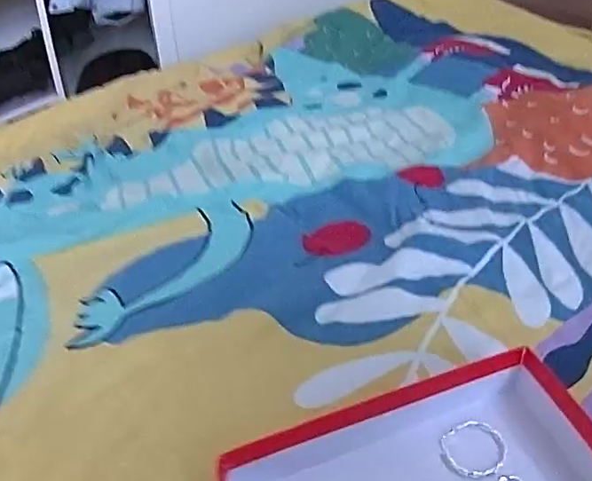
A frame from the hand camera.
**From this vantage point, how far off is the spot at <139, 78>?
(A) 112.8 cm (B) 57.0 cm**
A

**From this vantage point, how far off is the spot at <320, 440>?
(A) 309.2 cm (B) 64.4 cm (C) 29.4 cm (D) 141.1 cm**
C

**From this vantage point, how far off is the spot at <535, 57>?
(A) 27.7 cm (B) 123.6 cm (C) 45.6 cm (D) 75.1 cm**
D

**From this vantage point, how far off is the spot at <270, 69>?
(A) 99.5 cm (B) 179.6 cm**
A

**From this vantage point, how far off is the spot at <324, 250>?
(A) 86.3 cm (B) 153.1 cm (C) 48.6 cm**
C

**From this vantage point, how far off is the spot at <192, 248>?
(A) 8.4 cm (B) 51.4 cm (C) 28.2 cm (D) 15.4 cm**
B

